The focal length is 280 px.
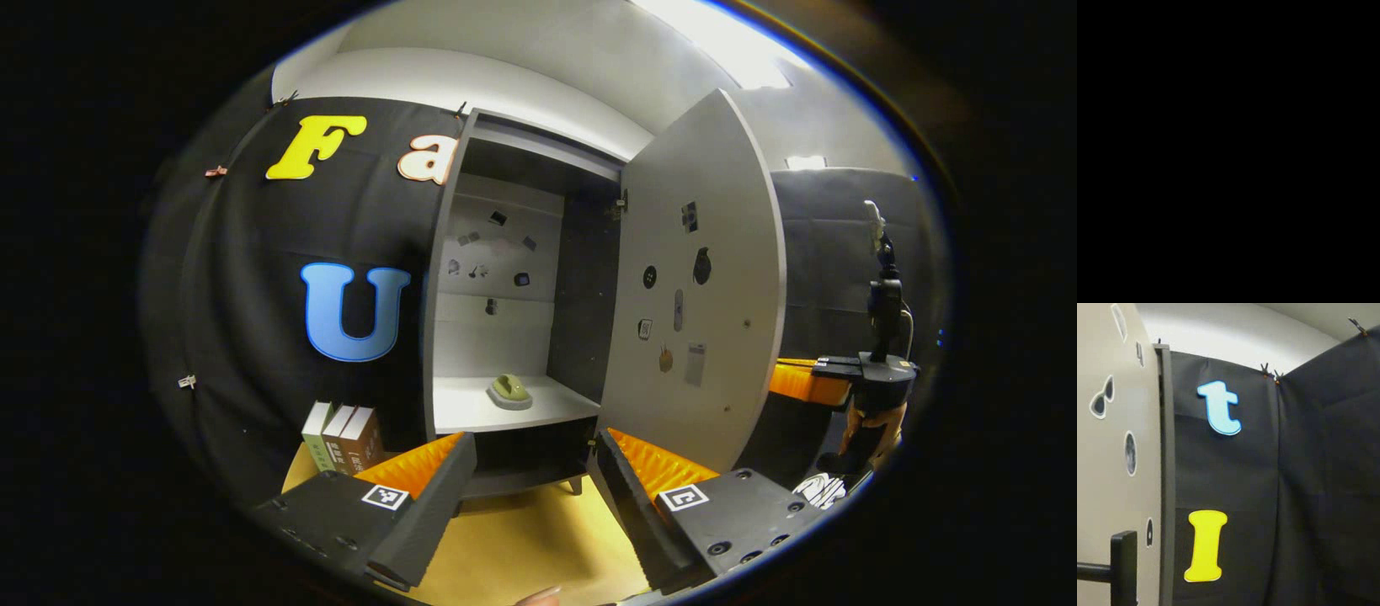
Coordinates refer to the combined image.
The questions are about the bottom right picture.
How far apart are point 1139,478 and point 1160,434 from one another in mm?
154

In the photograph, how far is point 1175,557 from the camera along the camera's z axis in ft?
2.90

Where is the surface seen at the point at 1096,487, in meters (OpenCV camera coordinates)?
(-0.083, 0.023, 0.157)

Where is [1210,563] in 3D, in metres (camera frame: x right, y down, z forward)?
(-0.049, 0.458, 0.954)

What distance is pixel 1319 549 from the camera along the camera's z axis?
94.8cm

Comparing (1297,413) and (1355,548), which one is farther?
(1297,413)

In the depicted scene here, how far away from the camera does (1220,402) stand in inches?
44.72

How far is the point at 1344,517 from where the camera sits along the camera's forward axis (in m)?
0.89

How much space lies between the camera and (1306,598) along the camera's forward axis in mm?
921

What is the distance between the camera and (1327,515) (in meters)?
0.96

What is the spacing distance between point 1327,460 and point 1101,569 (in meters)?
1.02

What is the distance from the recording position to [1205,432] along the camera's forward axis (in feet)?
3.48

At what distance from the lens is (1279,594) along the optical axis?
1030 millimetres

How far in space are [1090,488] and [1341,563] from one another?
93.6 cm

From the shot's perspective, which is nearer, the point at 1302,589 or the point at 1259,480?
the point at 1302,589

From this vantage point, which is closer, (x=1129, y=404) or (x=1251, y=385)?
(x=1129, y=404)

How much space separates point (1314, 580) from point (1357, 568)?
0.22 meters
